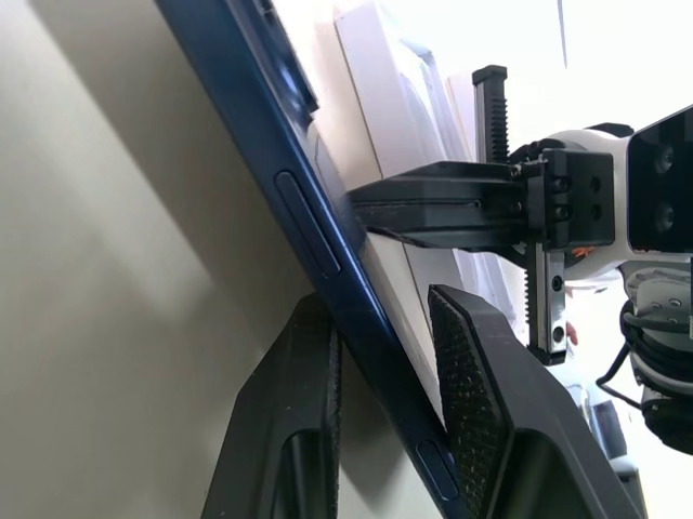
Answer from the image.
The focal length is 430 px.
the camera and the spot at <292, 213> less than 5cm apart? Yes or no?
No.
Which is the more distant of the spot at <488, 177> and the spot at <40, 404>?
The spot at <488, 177>.
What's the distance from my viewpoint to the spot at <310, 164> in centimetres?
About 6.8cm.
